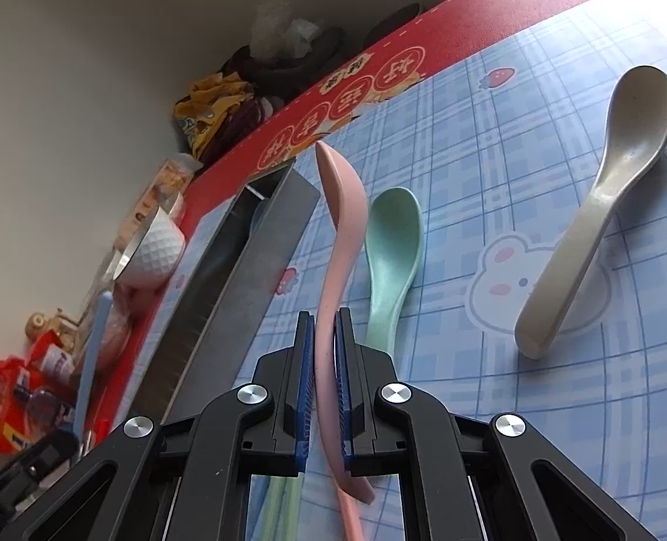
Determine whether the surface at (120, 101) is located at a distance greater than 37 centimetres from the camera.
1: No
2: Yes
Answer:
2
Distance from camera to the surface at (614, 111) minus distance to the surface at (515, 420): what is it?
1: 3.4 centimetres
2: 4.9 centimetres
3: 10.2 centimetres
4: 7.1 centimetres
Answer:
2
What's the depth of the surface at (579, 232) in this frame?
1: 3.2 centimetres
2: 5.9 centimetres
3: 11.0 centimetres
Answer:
3
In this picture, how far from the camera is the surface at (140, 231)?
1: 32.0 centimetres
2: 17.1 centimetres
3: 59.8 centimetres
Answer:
3
